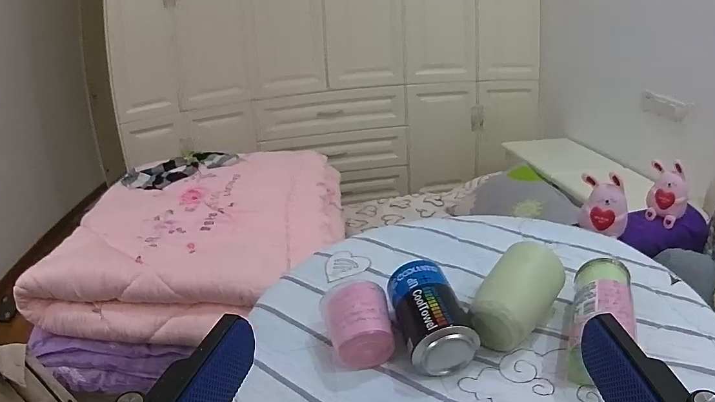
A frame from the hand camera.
From this photo, how wide is the blue can at [440, 338] (inches)? Return JSON.
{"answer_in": 2.4}

How far does the pink quilt at [153, 266] lie from the point of view of this shot (inches)? Return JSON.
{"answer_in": 31.1}

the depth at the blue can at [440, 338] (inches)? Return JSON.
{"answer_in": 13.0}

